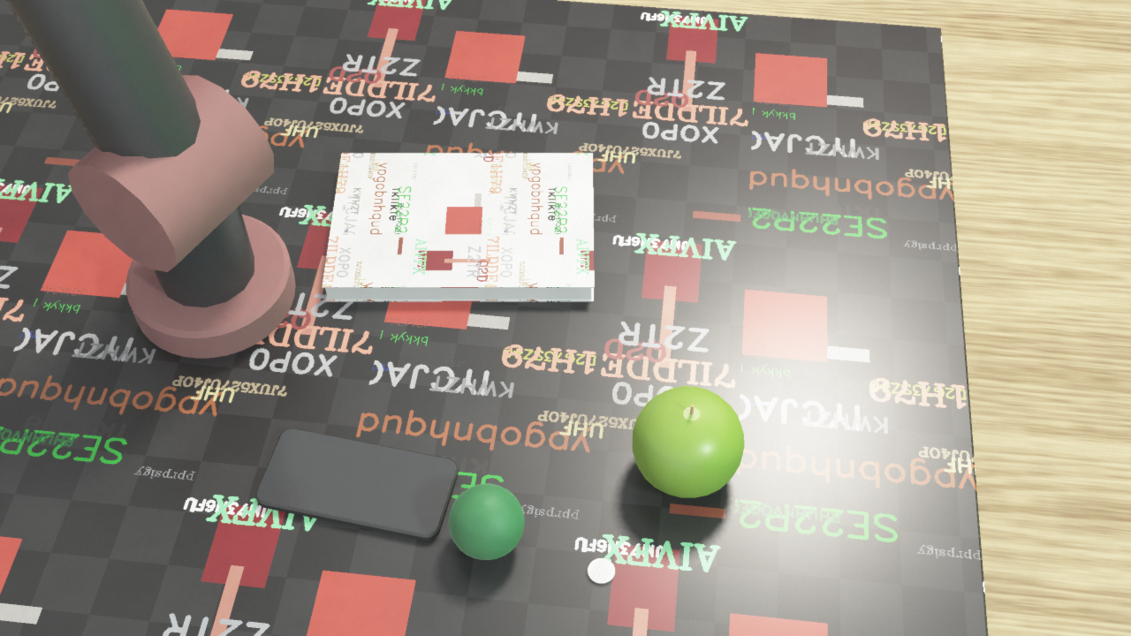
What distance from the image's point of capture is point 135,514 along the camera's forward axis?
3.287 ft

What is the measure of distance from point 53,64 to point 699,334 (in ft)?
1.728

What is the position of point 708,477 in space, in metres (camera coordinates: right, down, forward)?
(0.102, 0.114, 0.961)

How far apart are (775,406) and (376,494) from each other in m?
0.316

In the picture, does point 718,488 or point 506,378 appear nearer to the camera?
point 718,488

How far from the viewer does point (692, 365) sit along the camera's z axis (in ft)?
3.548

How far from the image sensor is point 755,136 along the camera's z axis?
123.6 centimetres

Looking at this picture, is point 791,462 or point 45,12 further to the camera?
point 791,462

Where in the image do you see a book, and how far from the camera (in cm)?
(462, 228), 114.5 cm

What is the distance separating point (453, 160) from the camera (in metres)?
1.194

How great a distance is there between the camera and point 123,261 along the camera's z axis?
3.774ft

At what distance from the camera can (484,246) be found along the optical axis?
3.718 feet

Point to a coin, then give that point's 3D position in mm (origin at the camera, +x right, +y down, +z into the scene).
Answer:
[601,571], at (26, 182, 970)

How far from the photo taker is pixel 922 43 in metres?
1.311

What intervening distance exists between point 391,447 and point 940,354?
0.445 metres

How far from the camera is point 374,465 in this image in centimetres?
101.7

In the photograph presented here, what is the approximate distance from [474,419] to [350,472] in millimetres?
105

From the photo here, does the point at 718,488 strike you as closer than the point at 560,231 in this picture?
Yes

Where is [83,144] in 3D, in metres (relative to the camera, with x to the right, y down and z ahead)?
(-0.442, -0.159, 1.235)
